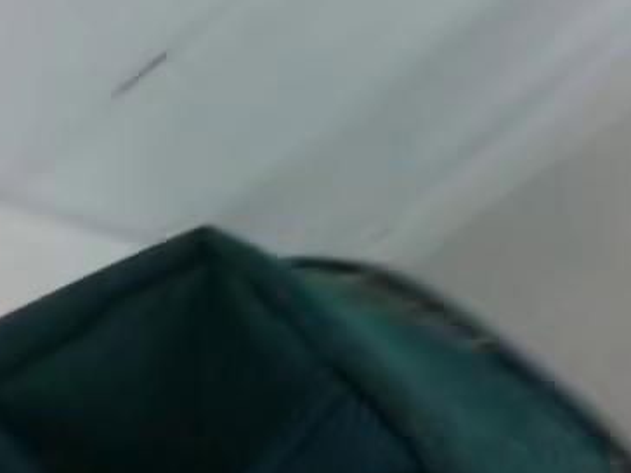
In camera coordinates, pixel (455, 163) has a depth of 1.3m.
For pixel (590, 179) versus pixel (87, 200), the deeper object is pixel (590, 179).
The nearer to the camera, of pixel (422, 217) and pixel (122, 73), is pixel (122, 73).
